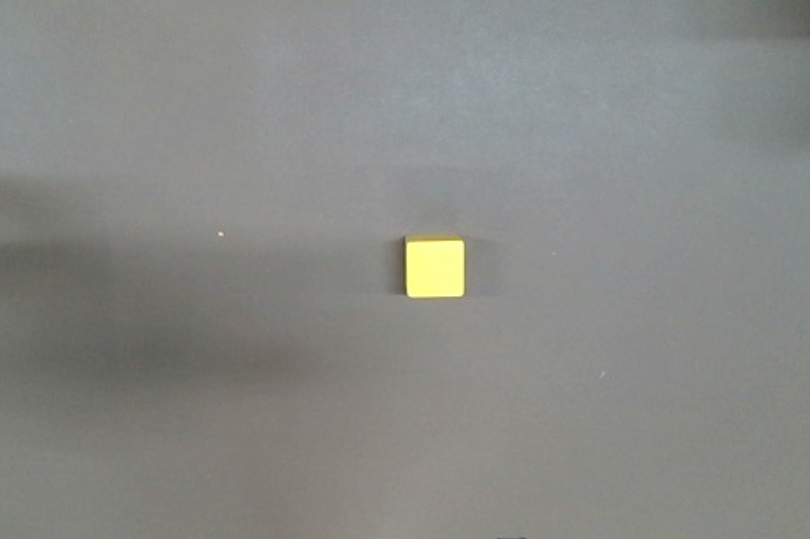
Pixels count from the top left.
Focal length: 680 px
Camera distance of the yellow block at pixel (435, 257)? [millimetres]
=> 589 millimetres
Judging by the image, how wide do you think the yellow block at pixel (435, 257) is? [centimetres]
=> 5 centimetres
